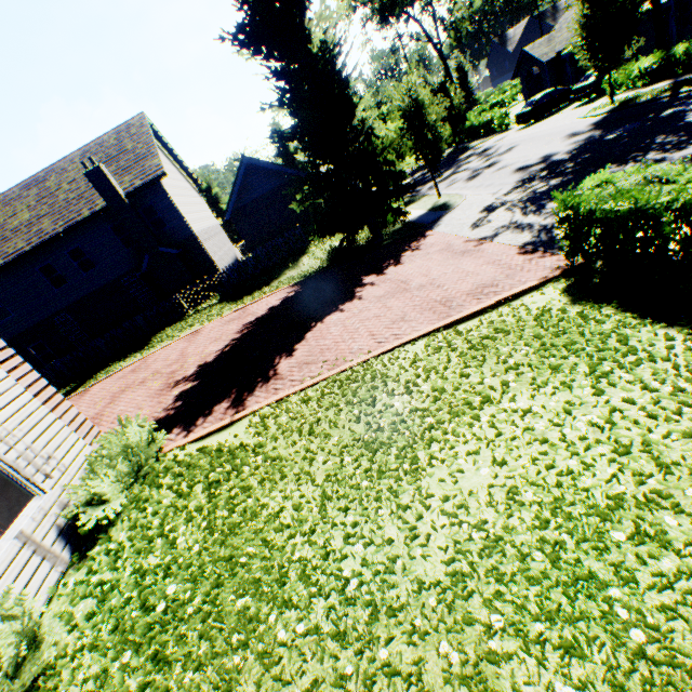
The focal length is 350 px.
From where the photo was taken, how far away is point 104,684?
3008 millimetres

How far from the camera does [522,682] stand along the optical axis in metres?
2.50

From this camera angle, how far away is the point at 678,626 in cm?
250

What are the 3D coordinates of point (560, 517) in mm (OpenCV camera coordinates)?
(2087, 1667, 3365)

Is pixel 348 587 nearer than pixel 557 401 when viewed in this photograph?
Yes

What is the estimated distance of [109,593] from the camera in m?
3.97

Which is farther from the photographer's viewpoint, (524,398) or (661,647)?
(524,398)

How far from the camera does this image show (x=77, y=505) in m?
5.31

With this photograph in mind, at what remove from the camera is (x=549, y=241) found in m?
9.62

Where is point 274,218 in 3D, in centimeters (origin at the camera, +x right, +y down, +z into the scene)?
(-457, -807, 2197)

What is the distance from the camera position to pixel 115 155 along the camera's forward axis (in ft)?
70.7

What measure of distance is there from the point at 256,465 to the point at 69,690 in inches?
114

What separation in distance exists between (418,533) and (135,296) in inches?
938

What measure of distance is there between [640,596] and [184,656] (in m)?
3.84

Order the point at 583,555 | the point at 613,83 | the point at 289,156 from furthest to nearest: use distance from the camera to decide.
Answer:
1. the point at 289,156
2. the point at 613,83
3. the point at 583,555

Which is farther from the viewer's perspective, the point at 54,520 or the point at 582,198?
the point at 582,198

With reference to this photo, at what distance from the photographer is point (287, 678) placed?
2930 mm

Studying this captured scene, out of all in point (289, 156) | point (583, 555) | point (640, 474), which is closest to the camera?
point (583, 555)

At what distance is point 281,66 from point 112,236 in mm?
13715

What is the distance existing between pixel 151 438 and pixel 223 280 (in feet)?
47.1

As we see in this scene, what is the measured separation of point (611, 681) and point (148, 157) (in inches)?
1042

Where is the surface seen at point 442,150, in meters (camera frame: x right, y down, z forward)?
(5.26, -10.60, 18.80)

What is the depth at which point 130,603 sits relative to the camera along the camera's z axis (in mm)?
3703
